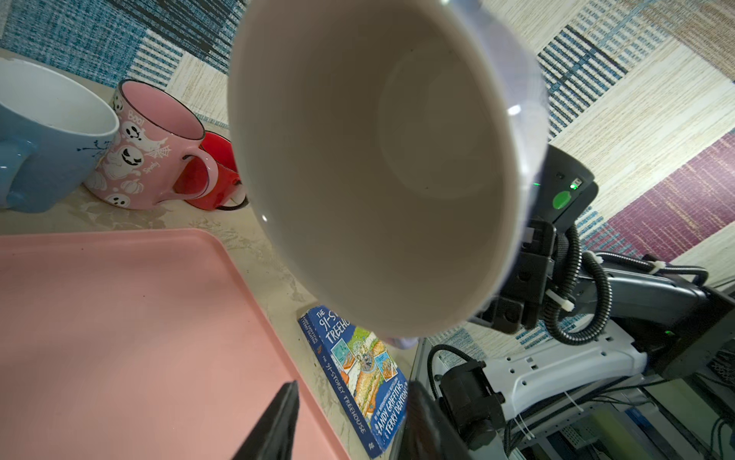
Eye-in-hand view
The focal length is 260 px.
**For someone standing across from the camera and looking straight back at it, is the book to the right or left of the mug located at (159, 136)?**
Left.

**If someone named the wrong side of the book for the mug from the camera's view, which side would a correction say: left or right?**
Left.

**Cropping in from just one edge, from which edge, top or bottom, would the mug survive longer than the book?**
Bottom.

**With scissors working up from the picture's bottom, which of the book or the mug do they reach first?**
The book.

